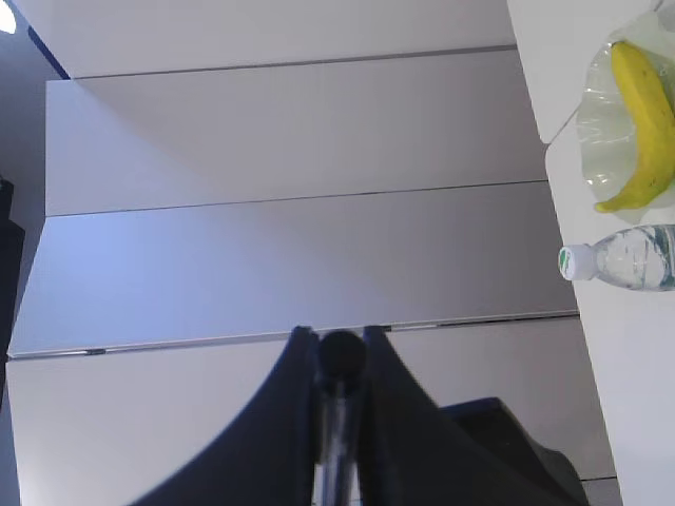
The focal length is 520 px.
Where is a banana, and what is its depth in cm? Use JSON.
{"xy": [643, 117], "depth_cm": 56.8}
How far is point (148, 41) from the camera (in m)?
1.427
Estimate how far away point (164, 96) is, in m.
1.523
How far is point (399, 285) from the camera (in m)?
1.350
